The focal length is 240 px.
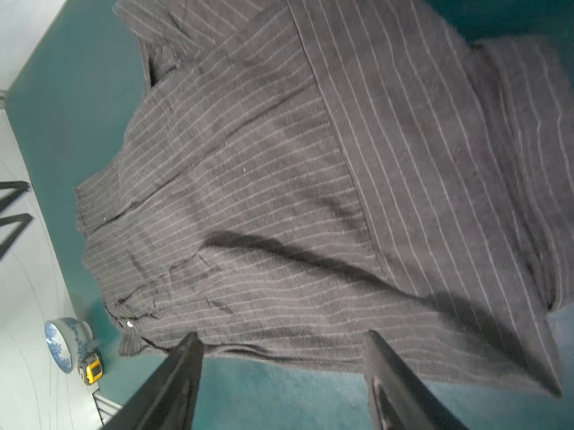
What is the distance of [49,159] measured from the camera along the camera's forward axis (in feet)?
1.636

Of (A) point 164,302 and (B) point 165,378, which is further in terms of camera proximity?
(A) point 164,302

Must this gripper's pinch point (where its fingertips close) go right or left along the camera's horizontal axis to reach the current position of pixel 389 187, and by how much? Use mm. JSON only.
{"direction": "right", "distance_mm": 91}

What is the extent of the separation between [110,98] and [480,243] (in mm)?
492

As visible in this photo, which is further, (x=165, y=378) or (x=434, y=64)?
(x=434, y=64)

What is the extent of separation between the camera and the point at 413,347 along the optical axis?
0.725 ft

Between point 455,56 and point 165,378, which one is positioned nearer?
point 165,378

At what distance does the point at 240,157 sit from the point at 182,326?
0.918 feet

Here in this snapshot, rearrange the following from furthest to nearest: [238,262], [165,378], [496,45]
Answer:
[238,262]
[496,45]
[165,378]

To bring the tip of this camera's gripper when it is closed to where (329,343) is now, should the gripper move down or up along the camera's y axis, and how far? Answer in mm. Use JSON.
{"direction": "down", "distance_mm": 80}

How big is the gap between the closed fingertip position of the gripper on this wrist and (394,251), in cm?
15.6

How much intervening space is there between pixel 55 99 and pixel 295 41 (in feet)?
1.684

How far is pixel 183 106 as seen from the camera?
28.3 cm

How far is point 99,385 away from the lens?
60.9 cm

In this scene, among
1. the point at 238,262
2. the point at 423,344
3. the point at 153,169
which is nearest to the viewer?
the point at 423,344

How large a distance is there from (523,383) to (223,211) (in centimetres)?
29.2

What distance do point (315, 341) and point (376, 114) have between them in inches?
8.83

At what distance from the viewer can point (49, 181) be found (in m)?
0.519

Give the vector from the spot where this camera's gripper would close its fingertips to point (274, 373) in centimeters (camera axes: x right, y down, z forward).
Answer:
(-1.1, 14.2, 21.7)

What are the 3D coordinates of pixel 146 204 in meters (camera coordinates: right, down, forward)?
(-0.214, -0.015, 0.356)

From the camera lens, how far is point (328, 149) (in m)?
0.221

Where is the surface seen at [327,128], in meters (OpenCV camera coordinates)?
(0.035, -0.073, 0.217)

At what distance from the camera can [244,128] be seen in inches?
9.89

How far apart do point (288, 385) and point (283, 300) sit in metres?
0.112

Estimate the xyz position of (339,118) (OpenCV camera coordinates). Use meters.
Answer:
(0.045, -0.079, 0.211)

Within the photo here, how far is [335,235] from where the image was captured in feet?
0.768

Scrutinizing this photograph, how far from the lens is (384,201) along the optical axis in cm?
21.0
